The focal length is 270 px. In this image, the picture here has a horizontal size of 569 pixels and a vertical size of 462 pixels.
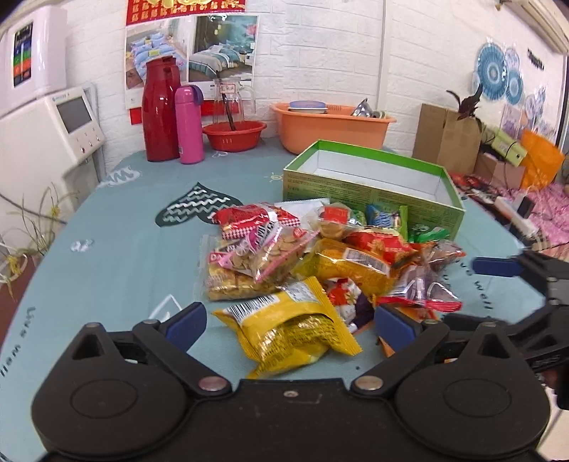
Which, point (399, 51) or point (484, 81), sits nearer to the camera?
point (399, 51)

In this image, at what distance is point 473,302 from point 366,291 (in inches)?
6.11

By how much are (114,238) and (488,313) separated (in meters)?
0.54

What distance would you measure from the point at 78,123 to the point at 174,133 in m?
0.30

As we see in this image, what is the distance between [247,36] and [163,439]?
85.8 cm

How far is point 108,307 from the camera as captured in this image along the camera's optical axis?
244 millimetres

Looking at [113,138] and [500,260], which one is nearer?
[500,260]

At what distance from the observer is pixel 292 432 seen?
0.146 feet

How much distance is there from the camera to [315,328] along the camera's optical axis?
19.8 centimetres

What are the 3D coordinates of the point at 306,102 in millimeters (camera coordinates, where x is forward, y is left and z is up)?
(682, -42, 404)

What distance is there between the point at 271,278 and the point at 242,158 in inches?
18.75

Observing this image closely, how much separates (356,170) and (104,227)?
51.1cm

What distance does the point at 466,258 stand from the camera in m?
0.34

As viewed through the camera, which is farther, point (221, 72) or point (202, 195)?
point (221, 72)

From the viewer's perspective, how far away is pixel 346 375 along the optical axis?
0.20m

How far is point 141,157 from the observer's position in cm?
68.0

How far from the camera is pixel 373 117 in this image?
594mm

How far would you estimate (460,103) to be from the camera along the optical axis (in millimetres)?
767

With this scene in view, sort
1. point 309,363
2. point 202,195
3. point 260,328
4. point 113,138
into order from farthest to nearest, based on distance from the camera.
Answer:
point 113,138 > point 202,195 > point 309,363 > point 260,328

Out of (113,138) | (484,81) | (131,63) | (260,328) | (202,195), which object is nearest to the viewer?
(260,328)

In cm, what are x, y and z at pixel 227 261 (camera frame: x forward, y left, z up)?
(26.3, 6.5, -1.8)

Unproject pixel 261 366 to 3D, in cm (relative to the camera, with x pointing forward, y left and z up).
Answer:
(17.1, 2.1, -8.6)

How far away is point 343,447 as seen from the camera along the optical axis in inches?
1.57
